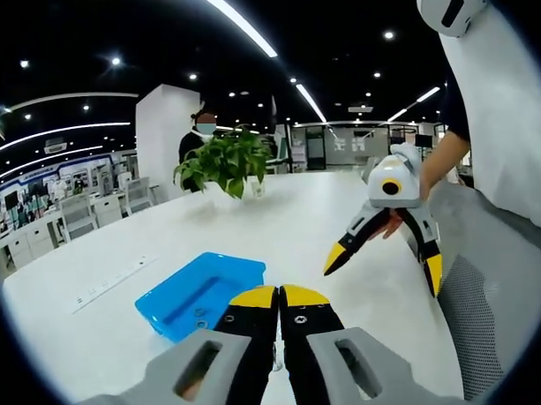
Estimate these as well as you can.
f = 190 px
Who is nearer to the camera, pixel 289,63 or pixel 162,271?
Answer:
pixel 162,271
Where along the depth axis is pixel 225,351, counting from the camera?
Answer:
~4.6 centimeters
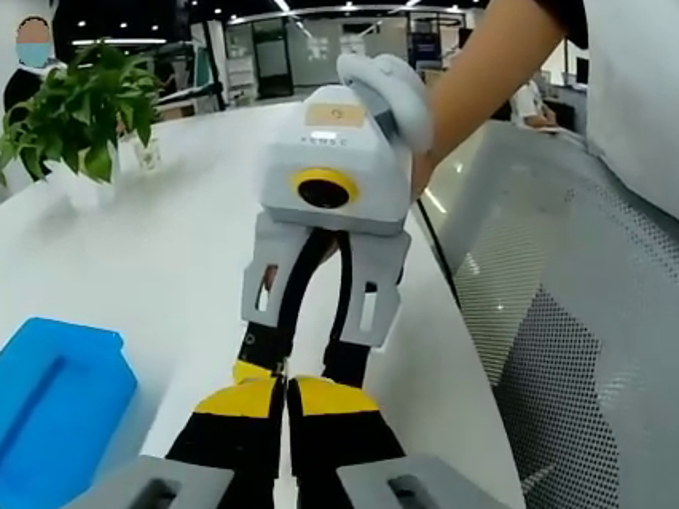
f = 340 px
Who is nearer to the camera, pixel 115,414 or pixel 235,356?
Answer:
pixel 115,414
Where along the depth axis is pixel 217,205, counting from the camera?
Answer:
~52.5 centimeters
